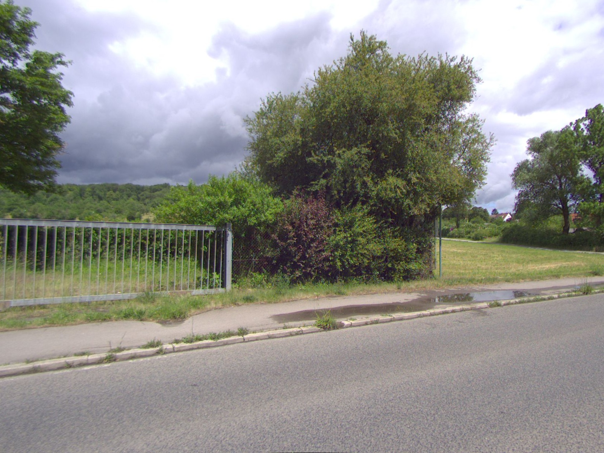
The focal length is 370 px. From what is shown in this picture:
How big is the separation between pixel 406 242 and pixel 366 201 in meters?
2.00

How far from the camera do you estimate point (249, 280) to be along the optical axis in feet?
34.8

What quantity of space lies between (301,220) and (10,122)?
12.9 m

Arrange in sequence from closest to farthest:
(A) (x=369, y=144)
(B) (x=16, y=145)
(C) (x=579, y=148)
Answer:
(A) (x=369, y=144) → (B) (x=16, y=145) → (C) (x=579, y=148)

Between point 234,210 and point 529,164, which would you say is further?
point 529,164

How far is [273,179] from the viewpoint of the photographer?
12.7 metres

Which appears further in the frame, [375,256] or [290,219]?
[375,256]

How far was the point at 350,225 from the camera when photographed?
1078cm

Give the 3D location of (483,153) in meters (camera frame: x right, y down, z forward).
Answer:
(6.25, -2.42, 12.61)

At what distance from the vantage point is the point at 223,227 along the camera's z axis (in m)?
9.65

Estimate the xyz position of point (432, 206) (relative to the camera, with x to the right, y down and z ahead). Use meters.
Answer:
(4.61, -0.68, 13.04)

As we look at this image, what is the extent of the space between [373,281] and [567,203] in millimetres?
41974

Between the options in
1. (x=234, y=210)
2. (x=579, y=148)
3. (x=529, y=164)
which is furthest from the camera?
(x=529, y=164)

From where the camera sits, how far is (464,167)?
44.8 ft

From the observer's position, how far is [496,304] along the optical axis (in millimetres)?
8485

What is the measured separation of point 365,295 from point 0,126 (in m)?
15.0

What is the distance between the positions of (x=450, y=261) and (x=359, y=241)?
47.2ft

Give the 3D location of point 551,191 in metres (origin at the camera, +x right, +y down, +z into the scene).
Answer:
(33.00, -4.45, 48.29)

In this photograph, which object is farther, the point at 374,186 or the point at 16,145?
the point at 16,145

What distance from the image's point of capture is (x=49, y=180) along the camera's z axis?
53.7 ft

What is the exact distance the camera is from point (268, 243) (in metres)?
10.7

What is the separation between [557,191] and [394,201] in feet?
142

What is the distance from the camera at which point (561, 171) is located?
1739 inches
